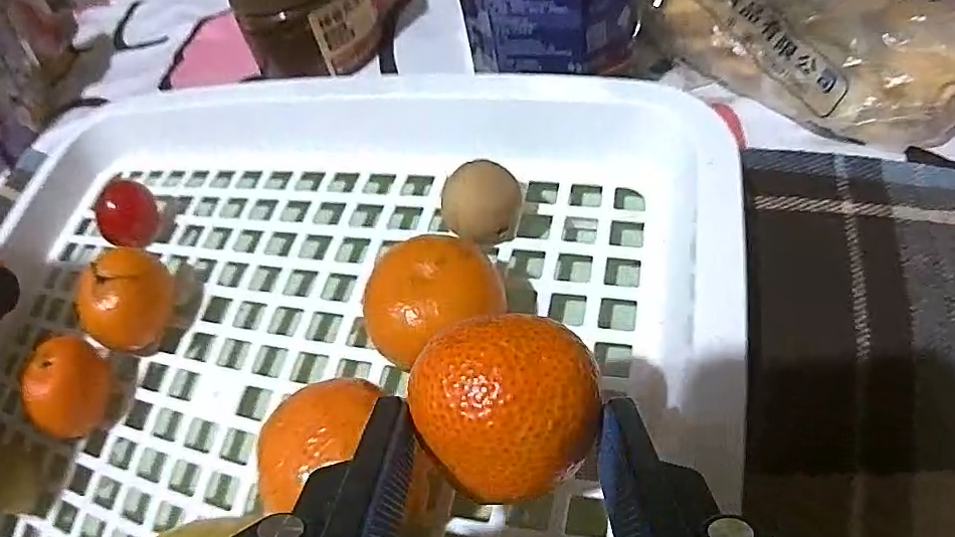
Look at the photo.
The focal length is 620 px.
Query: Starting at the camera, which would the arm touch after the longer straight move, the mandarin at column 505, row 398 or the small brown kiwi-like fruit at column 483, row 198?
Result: the small brown kiwi-like fruit
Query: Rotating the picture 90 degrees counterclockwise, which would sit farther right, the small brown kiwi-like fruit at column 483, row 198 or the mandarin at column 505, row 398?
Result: the mandarin
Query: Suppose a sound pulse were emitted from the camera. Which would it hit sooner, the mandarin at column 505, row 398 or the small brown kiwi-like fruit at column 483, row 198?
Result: the mandarin
